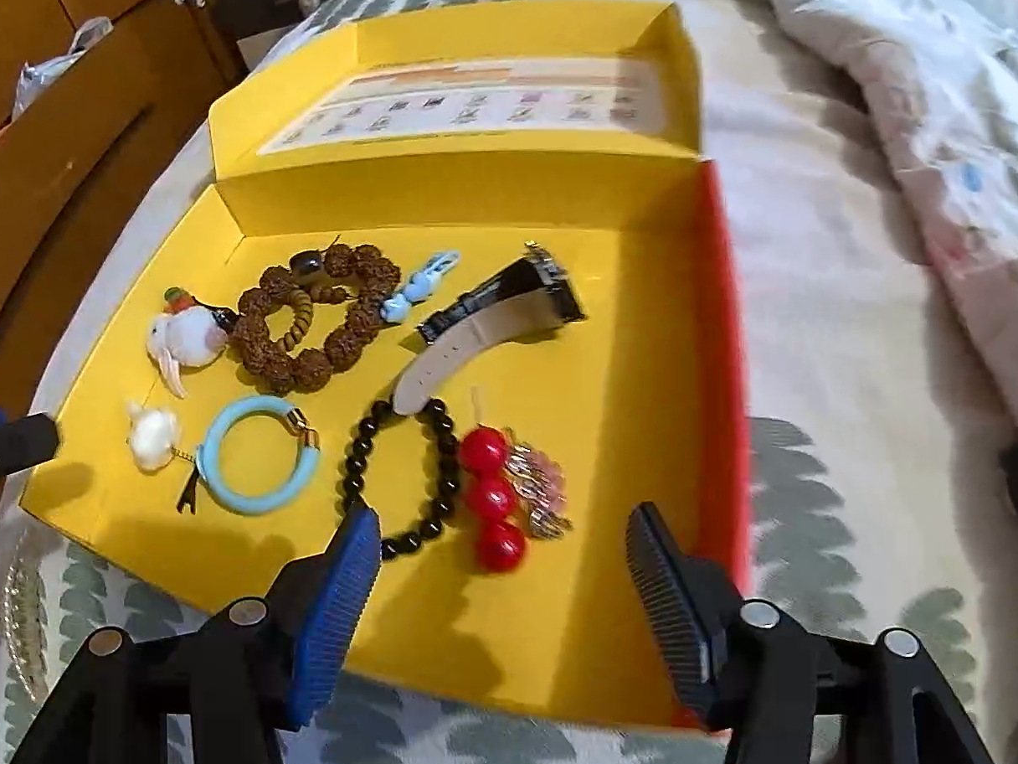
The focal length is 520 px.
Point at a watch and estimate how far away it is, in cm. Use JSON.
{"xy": [532, 296], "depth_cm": 22.6}
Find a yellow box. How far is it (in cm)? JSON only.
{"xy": [634, 394], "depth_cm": 22.5}
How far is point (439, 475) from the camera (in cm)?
21.5
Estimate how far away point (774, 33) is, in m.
0.423
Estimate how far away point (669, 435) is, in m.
0.212
